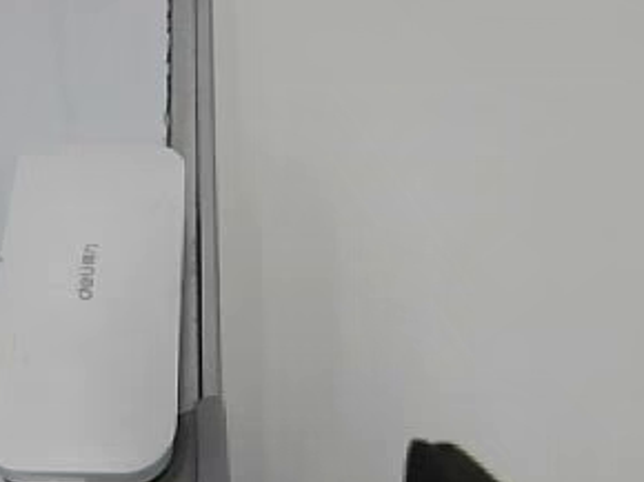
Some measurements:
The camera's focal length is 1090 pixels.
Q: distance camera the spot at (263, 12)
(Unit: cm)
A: It's roughly 51 centimetres from the lens.
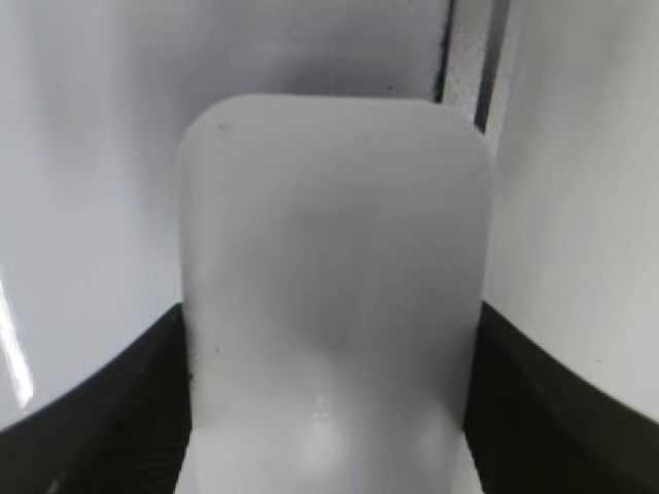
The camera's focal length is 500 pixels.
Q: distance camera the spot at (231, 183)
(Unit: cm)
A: It's roughly 10 centimetres from the lens.
